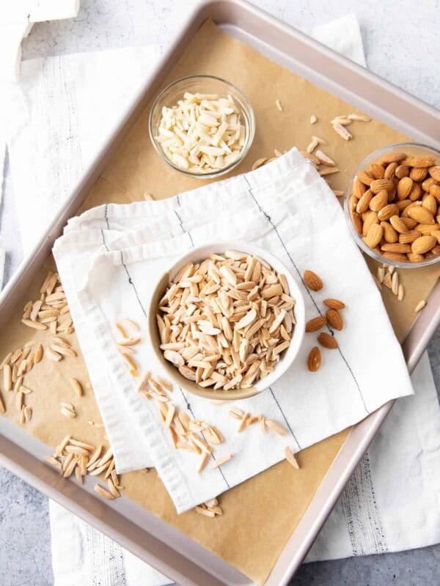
Do you know how wide the glass bowl at pixel 202,88 is in cm? Roughly is fine.
=> 9 cm
narrower than 24 cm, the white ceramic bowl at pixel 284,356? Yes or no?
=> yes
Depth of the white kitchen towel at pixel 273,225 from the viewer in cm? Roughly is fine.
=> 86 cm
distance camera the white ceramic bowl at pixel 284,356
In cm, please. Roughly is fine.
=> 81 cm
